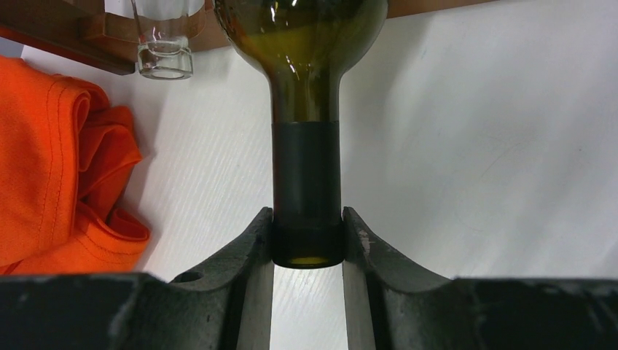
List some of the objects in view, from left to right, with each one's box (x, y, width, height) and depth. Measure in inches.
orange cloth: [0, 56, 149, 218]; 7.3 in
clear glass: [131, 0, 73, 80]; 7.2 in

